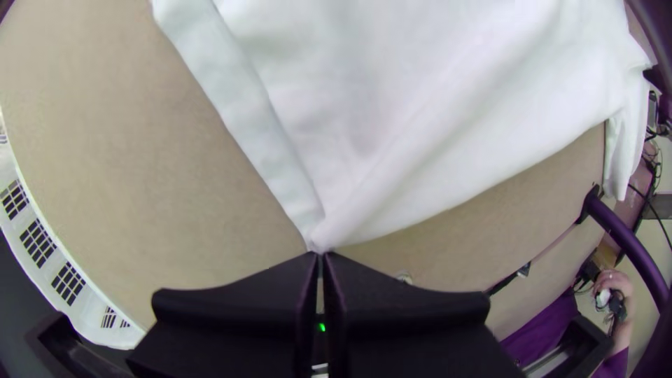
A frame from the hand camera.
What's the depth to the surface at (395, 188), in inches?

5.4in.

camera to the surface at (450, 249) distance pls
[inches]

6.7in.

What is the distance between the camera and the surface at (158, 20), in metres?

0.081m.

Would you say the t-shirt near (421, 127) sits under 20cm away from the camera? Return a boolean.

True

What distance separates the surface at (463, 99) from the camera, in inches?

4.3in.

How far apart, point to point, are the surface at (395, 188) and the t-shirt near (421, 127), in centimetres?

3.9cm.

